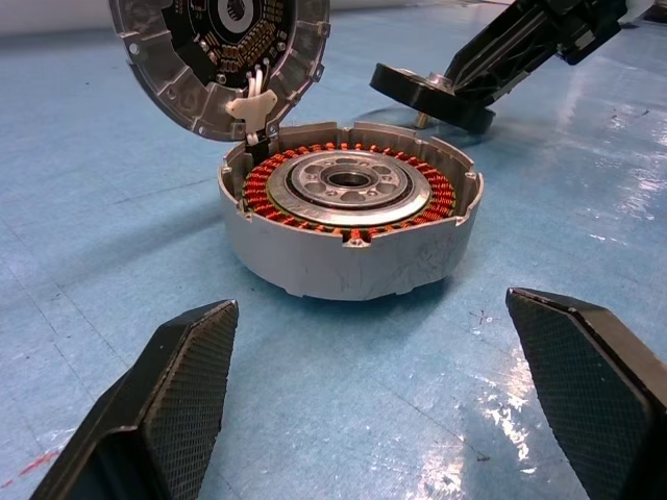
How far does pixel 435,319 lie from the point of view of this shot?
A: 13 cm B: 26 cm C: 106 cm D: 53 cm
A
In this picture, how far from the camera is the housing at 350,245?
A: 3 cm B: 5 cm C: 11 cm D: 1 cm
C
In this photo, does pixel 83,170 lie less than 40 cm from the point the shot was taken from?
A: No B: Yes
B
